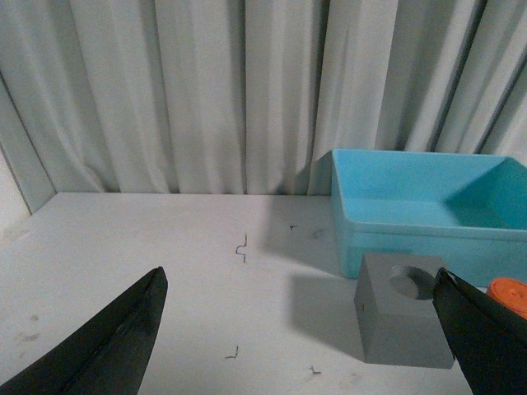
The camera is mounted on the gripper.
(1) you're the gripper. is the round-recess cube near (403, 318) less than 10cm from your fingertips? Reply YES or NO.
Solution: NO
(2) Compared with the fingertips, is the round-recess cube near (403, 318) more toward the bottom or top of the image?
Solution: bottom
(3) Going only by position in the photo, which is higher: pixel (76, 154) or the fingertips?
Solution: pixel (76, 154)
